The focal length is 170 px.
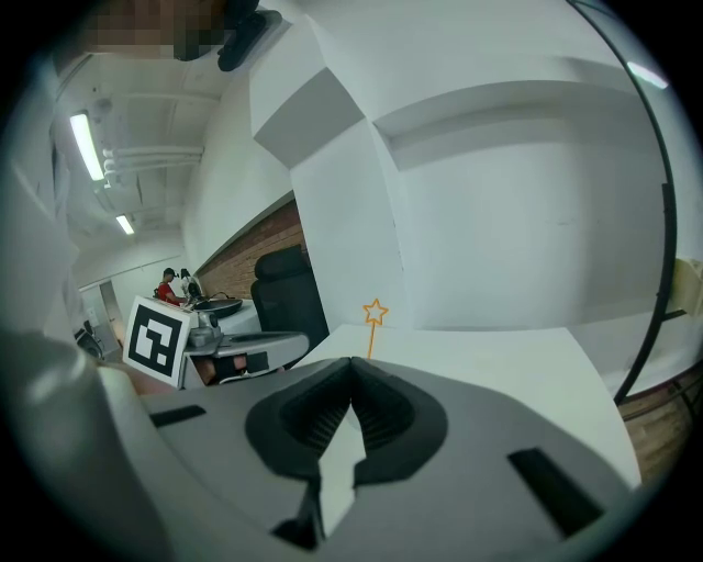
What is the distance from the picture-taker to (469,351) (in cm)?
35.5

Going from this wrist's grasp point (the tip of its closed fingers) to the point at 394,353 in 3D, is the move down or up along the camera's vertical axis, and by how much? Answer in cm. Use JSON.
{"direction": "down", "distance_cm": 16.1}

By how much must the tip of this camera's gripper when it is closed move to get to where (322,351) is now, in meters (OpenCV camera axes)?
(-0.089, 0.188, 0.409)

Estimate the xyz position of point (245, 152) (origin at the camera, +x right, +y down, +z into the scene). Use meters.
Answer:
(-0.721, -0.864, 0.850)

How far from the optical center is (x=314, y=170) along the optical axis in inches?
21.96

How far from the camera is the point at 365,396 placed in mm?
86

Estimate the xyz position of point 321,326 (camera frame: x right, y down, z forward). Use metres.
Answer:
(-0.160, 0.254, 0.849)

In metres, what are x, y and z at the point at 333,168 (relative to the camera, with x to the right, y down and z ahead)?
(-0.063, -0.385, 0.515)

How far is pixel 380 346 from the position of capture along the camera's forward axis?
0.486 m

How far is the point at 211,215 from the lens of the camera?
4.703ft

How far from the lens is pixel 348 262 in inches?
23.45

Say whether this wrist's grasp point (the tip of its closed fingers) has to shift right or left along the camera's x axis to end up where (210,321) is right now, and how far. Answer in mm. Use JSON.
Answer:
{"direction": "left", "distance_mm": 156}

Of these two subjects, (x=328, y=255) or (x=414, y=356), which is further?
(x=328, y=255)

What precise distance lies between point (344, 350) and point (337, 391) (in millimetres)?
445

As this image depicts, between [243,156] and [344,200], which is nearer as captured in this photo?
[344,200]

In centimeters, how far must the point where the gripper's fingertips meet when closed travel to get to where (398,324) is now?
49.4

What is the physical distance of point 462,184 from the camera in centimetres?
46.5

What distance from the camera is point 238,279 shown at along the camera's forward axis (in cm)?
170.9

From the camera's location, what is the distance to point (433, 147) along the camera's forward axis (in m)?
0.471

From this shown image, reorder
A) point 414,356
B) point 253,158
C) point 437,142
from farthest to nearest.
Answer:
1. point 253,158
2. point 437,142
3. point 414,356

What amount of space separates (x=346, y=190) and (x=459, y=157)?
0.417m

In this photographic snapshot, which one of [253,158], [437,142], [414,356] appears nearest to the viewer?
[414,356]

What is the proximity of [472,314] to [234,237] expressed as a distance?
1.780m

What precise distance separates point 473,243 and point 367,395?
0.626 metres

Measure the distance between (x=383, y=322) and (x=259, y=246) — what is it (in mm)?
1178

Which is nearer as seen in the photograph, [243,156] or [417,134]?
[417,134]

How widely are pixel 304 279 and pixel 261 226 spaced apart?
673 mm
